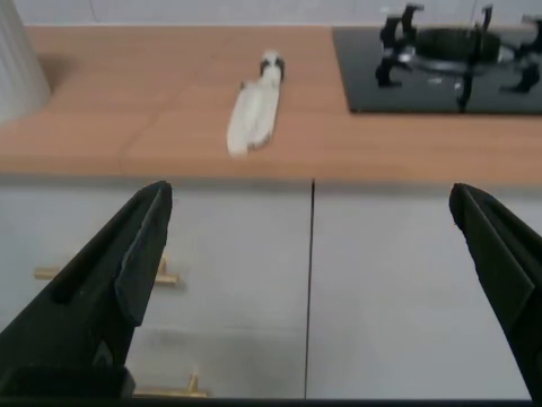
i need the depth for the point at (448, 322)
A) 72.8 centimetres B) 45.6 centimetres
B
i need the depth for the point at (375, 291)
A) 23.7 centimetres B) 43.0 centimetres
B
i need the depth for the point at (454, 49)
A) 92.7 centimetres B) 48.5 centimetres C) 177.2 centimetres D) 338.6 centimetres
B
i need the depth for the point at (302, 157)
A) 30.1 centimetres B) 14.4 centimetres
A
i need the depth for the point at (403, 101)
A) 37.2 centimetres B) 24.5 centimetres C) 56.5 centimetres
A
